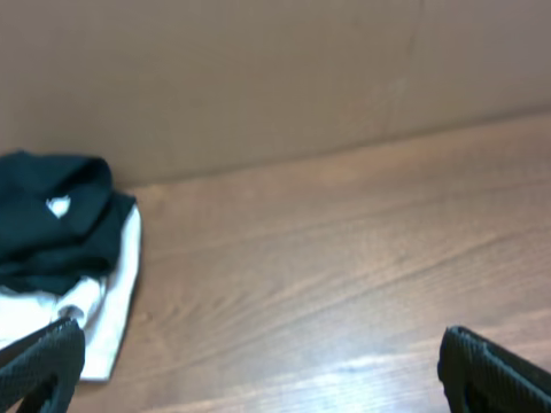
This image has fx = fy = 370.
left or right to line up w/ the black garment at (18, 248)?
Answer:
left
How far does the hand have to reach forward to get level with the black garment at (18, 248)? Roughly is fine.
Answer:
27 cm
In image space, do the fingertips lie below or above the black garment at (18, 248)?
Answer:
below
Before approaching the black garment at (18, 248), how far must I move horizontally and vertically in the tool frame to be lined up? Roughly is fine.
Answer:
left 27 cm and down 15 cm
